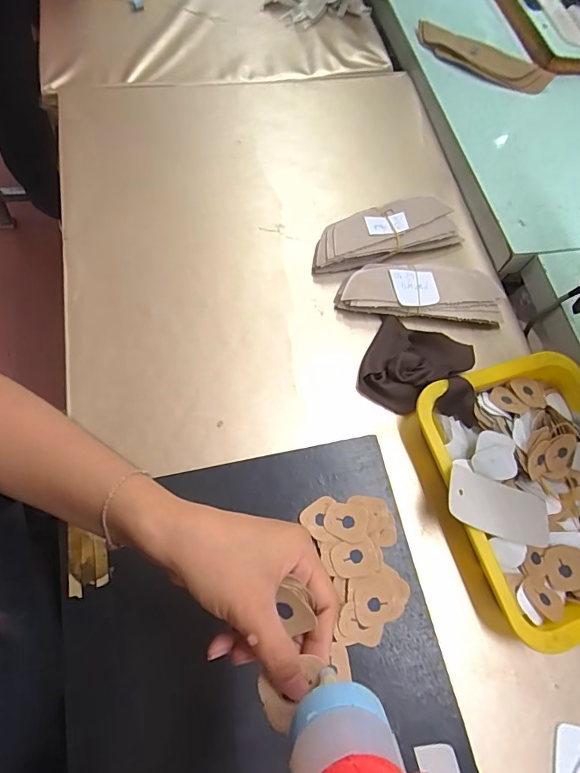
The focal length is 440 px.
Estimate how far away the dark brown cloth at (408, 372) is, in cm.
48.8
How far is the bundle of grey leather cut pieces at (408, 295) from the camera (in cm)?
52.7
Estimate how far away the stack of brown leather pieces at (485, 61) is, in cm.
67.8
